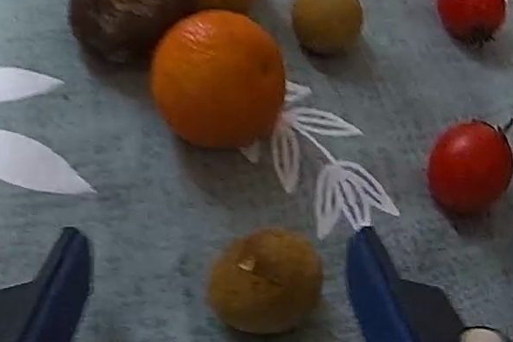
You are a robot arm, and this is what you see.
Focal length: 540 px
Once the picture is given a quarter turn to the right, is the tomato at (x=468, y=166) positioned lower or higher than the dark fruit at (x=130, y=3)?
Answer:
Lower.
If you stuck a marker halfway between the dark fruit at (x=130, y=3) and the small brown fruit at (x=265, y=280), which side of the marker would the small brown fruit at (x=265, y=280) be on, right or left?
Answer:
Right.
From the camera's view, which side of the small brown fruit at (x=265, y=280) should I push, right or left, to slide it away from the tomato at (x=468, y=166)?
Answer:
Right.
